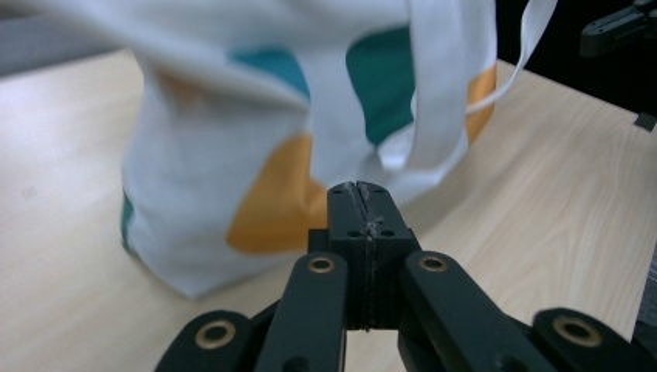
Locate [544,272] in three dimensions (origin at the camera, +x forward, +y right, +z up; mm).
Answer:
(255, 165, -66)

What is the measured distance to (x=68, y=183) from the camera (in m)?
0.254

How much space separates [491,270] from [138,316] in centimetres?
24.0

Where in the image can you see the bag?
[256,155]

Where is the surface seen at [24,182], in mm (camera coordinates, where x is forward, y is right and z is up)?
(249, -227, 3)

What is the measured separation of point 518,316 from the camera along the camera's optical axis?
0.226 m

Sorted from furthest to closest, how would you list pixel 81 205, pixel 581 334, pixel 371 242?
pixel 81 205, pixel 371 242, pixel 581 334

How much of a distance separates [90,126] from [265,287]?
0.744 feet

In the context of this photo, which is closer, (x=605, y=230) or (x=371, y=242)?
(x=371, y=242)

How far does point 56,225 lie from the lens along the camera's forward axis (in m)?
0.228

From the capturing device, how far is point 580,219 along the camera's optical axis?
302 millimetres

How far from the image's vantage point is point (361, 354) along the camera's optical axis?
0.197m

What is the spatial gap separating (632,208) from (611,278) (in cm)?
11.0

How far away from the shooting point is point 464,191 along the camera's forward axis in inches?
12.12

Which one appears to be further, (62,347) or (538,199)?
(538,199)

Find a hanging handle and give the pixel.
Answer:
[437,86]

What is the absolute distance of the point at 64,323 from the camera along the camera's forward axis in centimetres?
18.7

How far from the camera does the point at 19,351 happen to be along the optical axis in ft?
0.574

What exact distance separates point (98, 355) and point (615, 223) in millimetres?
408
